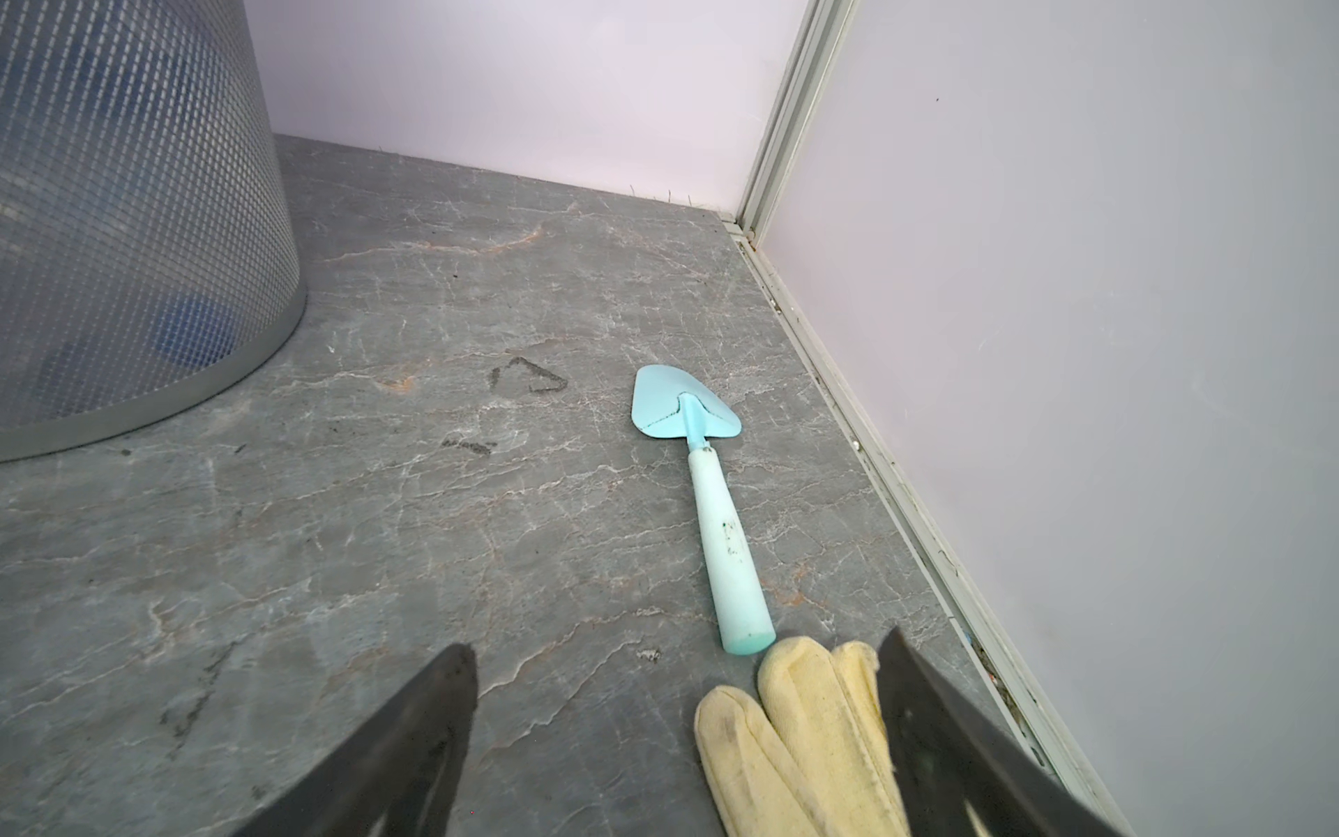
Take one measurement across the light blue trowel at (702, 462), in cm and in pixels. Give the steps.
Actual span ≈ 18.6 cm
Endpoints: (664, 366), (774, 640)
Span in pixels = √((774 - 664)² + (640 - 366)²) = 295 px
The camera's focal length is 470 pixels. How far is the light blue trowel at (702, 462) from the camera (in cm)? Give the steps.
Distance = focal length × actual span / span in pixels = 470 × 18.6 / 295 = 29.6 cm
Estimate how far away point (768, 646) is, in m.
0.222
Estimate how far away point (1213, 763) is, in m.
0.235
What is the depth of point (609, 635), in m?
0.221
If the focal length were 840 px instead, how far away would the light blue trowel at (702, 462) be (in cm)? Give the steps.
Distance = focal length × actual span / span in pixels = 840 × 18.6 / 295 = 53.0 cm
